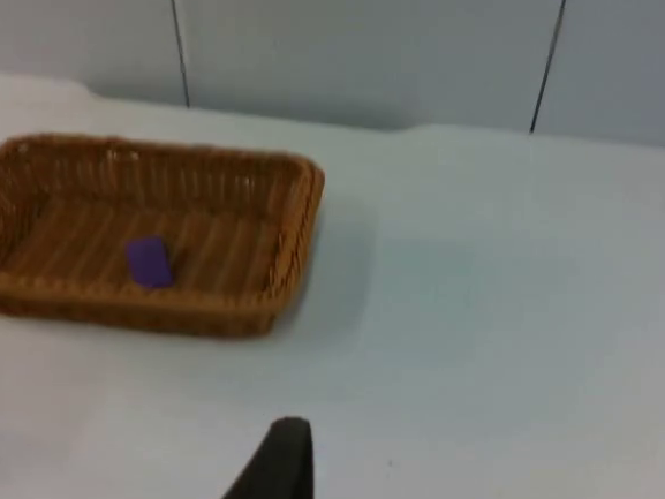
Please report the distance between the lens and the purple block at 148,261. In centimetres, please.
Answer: 56.7 centimetres
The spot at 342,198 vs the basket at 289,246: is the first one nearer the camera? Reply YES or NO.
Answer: NO
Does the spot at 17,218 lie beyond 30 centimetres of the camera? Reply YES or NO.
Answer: YES
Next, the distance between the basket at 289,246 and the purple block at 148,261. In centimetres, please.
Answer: 11.8 centimetres
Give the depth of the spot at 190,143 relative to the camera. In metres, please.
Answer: 0.758 metres
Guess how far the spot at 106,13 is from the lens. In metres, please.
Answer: 0.793 metres
